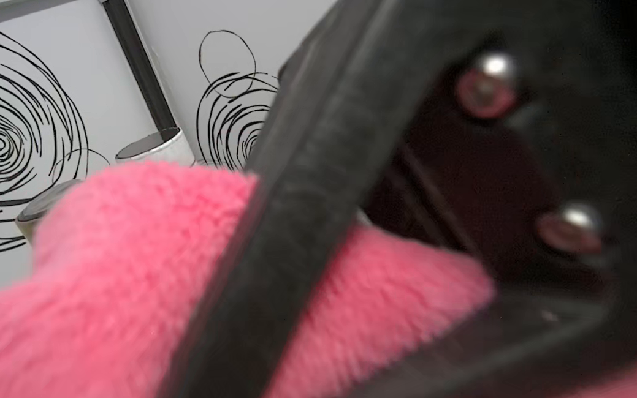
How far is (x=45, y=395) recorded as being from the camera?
0.045m

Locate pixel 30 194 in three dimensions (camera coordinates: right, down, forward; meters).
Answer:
(-0.466, -0.006, 0.625)

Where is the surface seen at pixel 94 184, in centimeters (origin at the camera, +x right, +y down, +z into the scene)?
(-3.2, -0.2, 5.5)

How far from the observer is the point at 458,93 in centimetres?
5.5

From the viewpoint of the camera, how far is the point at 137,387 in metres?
0.047

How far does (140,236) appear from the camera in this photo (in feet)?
0.168

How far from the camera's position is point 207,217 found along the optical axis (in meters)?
0.053

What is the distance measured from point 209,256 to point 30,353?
23mm

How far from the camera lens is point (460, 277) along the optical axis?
63 millimetres

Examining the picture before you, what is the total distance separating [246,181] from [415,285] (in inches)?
1.08

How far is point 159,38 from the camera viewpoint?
788 millimetres

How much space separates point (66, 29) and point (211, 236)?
2.678 feet

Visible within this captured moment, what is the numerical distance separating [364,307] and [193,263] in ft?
0.078

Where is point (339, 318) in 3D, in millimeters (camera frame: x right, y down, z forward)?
(3, 15, 55)

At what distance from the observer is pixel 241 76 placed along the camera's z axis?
0.761 meters

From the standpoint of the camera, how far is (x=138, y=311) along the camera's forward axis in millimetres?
48
